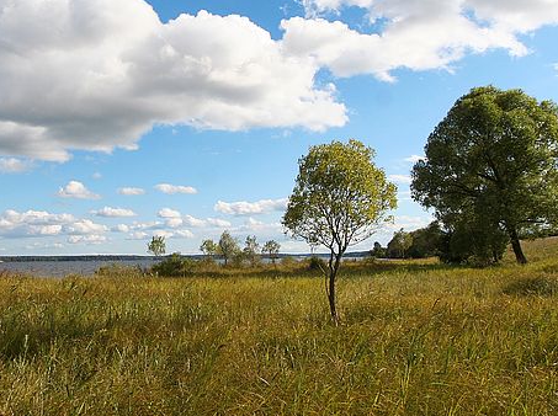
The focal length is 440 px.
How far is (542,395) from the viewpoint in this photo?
4.80 m

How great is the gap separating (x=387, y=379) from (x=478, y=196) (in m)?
29.3

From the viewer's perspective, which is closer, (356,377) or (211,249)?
(356,377)

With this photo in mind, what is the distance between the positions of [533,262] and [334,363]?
88.8 ft

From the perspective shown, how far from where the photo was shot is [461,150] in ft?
105

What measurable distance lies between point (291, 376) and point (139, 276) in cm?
2012

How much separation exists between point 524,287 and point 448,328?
9.19 m

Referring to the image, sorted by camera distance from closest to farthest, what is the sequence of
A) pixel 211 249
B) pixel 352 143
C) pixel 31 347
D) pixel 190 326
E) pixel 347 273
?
1. pixel 31 347
2. pixel 190 326
3. pixel 352 143
4. pixel 347 273
5. pixel 211 249

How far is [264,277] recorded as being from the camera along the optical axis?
24.3 meters

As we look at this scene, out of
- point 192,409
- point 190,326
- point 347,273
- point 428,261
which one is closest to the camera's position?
point 192,409

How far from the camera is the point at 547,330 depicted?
7959mm

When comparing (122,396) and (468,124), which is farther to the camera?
(468,124)

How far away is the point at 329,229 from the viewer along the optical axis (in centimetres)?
1059

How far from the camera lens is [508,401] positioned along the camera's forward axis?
14.8 ft

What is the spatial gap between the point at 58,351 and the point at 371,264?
32.3 m

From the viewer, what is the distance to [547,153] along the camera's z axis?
29.9m

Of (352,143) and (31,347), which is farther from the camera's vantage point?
(352,143)

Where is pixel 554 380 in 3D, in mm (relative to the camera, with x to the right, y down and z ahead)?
(2580, 1643, 5046)

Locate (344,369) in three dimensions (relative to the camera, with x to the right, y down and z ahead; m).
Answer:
(0.65, 1.79, 5.38)

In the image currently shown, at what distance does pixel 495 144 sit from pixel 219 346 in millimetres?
28713

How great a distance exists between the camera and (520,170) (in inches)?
1191

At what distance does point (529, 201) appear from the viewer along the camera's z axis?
29144 mm

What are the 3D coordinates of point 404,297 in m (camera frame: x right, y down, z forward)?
(3.13, 2.30, 12.83)
